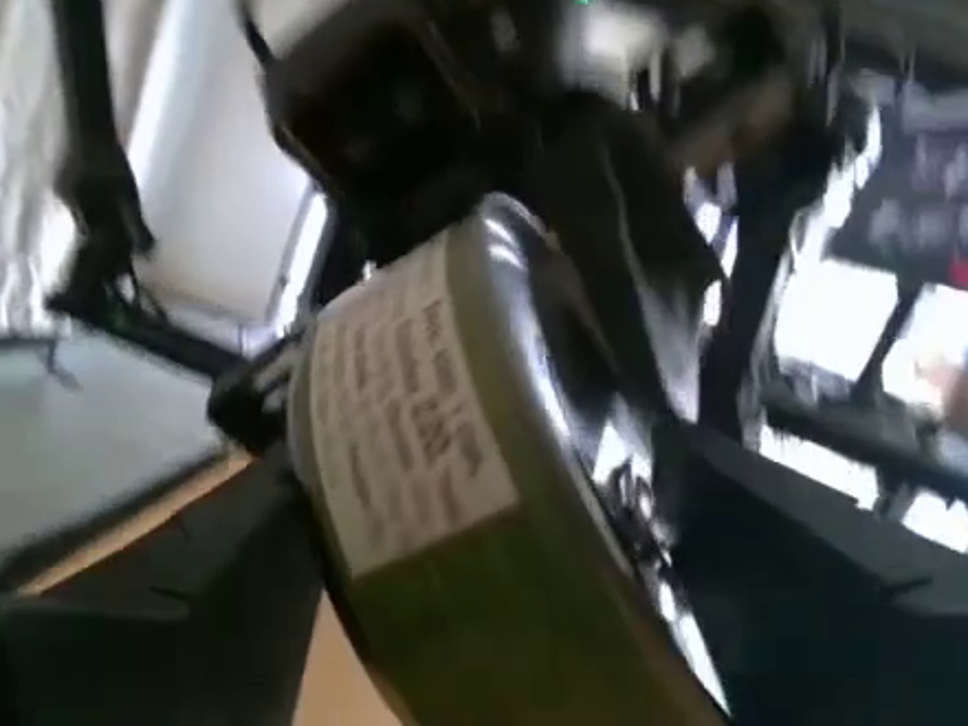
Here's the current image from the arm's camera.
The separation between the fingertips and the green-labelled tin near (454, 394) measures 0.032 metres.
